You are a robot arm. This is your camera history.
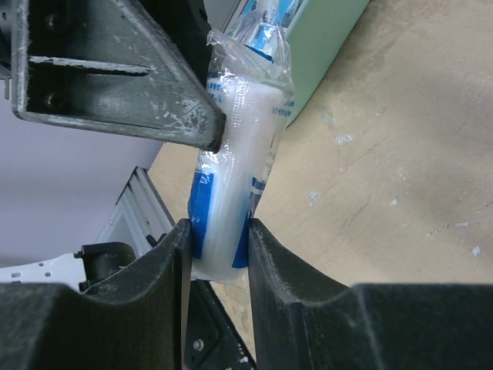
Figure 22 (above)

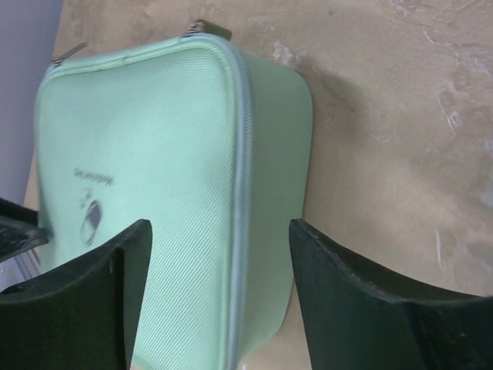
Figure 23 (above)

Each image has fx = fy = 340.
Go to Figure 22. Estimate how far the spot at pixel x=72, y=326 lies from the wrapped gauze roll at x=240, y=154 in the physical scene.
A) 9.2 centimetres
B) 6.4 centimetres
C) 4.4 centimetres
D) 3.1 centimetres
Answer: A)
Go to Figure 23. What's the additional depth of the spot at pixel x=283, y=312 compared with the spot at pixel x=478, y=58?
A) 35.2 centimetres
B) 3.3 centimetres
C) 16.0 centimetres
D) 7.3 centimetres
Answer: D)
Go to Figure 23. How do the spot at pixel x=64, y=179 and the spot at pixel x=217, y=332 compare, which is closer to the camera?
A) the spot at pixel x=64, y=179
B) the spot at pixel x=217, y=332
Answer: B)
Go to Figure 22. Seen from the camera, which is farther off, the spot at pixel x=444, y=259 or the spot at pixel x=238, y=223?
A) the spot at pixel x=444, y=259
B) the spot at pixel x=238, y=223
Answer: A)
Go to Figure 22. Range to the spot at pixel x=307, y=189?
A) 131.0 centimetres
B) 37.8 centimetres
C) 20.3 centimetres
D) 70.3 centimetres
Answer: B)
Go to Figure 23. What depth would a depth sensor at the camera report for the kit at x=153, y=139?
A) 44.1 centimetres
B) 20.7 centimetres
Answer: B)
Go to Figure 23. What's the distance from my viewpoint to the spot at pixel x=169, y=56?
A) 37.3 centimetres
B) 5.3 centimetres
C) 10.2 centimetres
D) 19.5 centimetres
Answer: D)
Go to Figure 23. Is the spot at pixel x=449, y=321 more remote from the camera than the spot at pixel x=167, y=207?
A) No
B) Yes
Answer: A)
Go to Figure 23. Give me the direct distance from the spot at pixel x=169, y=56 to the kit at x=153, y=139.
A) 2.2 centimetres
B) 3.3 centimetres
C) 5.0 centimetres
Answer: C)
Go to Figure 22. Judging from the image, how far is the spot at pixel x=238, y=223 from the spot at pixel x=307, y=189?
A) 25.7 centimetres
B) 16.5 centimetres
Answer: A)
